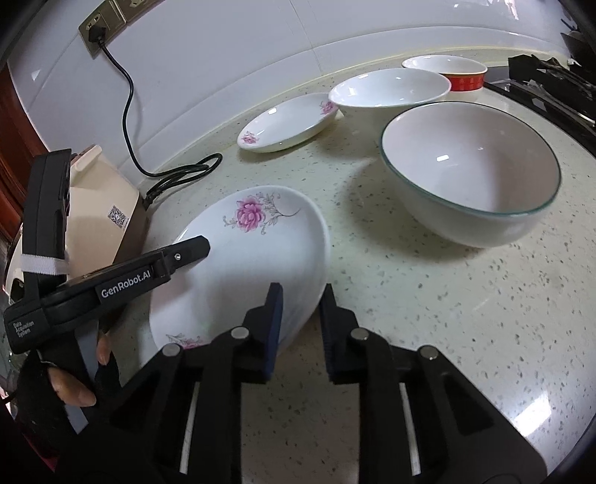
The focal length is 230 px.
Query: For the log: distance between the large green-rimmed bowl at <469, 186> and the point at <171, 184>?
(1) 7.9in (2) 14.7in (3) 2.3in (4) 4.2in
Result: (2) 14.7in
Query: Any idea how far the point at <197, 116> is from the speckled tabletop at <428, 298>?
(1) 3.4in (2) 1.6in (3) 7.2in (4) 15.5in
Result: (4) 15.5in
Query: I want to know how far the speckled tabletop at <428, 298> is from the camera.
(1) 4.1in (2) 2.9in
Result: (1) 4.1in
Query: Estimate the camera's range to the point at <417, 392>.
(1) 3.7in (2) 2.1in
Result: (2) 2.1in
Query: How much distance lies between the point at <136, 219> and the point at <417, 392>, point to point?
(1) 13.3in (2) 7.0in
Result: (1) 13.3in
